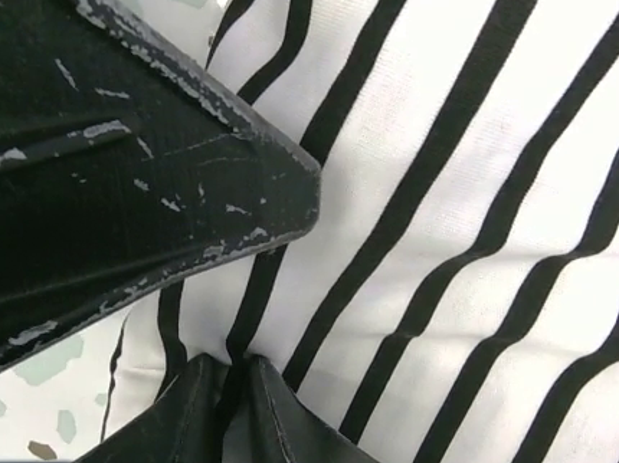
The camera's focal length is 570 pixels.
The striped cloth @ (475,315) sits 0.062 m from the gripper's fingertips.
